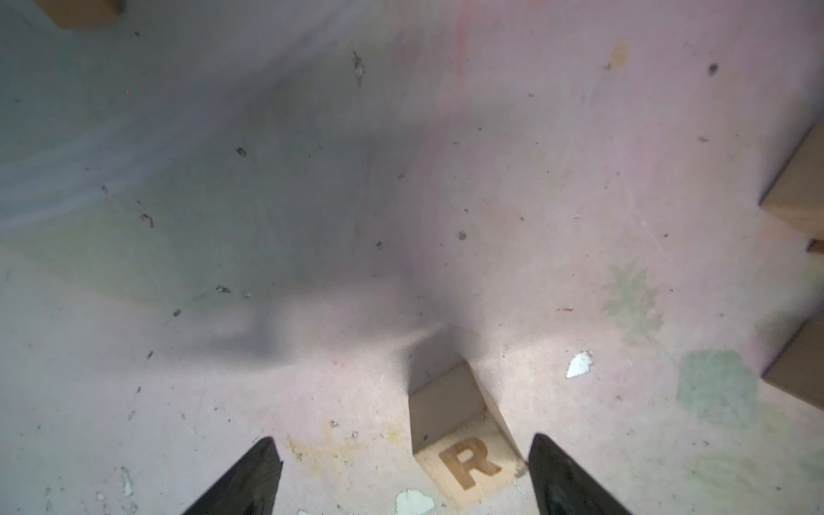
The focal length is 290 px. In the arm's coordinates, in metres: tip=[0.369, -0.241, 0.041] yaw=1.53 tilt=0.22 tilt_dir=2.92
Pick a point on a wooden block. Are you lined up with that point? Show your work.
Wooden block: pixel (465, 449)
Going straight down, the gripper lands at: (400, 392)
Gap right in the picture: about 0.019 m
Gap up in the picture: about 0.000 m
Picture right, in the arm's axes = (cos(yaw), sin(yaw)) = (cos(1.53), sin(1.53)) = (0.041, 0.999)
Picture up, in the arm's axes = (-sin(yaw), cos(yaw)) = (-0.999, 0.041)
Move = gap right * picture right + gap up * picture up = 0.019 * (0.041, 0.999) + 0.000 * (-0.999, 0.041) = (0.001, 0.019) m
New position = tip + move = (0.369, -0.241) + (0.001, 0.019) = (0.370, -0.222) m
Distance to move = sqrt(0.001^2 + 0.019^2) = 0.019 m
Lined up (within 0.02 m)? 0.019 < 0.02, so yes
